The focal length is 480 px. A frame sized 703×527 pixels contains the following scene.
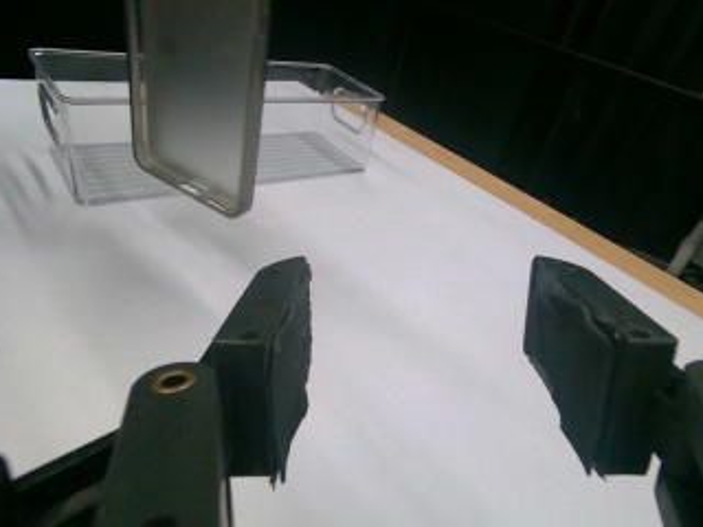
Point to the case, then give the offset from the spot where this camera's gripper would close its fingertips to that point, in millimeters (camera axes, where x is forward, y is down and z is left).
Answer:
[201,93], offset (139, -95, 93)

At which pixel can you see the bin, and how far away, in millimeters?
(275,108), 374 millimeters

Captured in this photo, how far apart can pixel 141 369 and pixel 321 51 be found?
1236mm

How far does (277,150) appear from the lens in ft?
1.319

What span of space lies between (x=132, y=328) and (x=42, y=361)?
0.133 ft

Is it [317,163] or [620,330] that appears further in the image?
[317,163]

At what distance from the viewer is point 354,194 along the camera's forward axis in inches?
16.73

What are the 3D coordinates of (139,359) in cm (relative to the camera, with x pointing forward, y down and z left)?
(23.6, 4.6, 10.2)

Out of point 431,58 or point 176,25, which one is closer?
point 176,25

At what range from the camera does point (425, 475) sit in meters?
0.212

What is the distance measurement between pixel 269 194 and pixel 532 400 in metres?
0.252

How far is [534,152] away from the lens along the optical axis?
1502 mm

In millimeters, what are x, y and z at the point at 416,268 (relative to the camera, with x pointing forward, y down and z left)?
(346, 4, -47)

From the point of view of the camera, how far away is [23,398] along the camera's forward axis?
0.684 feet

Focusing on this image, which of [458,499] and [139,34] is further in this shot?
[139,34]

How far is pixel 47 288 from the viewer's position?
0.262m

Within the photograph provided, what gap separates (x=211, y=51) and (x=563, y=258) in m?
0.318

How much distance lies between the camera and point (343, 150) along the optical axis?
0.440m

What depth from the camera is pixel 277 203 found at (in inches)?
15.10
